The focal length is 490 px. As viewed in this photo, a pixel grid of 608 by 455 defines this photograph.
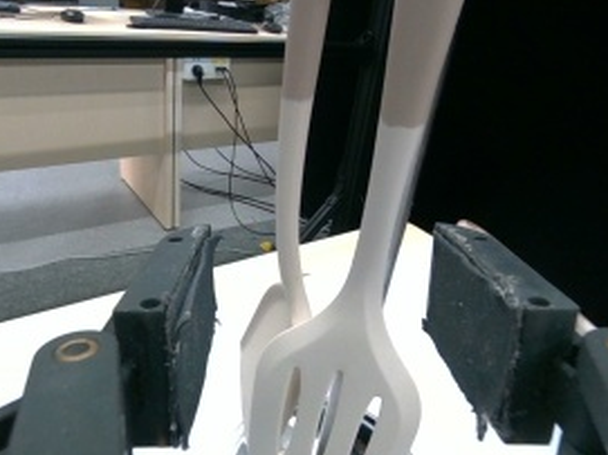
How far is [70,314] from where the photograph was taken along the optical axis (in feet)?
1.56

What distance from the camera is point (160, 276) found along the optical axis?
0.08 meters

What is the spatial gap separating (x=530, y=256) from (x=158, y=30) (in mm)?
1333

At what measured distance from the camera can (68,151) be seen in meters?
1.58

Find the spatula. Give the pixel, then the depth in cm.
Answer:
(337,400), 22.4 cm

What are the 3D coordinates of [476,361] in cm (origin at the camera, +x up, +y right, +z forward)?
(-2.4, 3.1, 8.8)

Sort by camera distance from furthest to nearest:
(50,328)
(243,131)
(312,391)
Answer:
(243,131), (50,328), (312,391)

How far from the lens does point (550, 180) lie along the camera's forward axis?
1246mm

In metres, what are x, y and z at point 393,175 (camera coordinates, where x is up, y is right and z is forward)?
(0.019, 0.032, 0.178)

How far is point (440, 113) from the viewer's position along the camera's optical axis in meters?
1.47

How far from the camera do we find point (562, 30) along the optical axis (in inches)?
45.59

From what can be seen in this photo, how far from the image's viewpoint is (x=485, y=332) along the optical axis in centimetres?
8.4

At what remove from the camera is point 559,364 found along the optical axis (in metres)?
0.07

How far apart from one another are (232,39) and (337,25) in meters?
0.38

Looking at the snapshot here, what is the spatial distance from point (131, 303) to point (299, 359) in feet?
0.52

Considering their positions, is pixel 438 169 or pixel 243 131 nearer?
pixel 438 169

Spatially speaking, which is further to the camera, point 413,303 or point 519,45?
point 519,45

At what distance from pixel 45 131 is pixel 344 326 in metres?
1.58
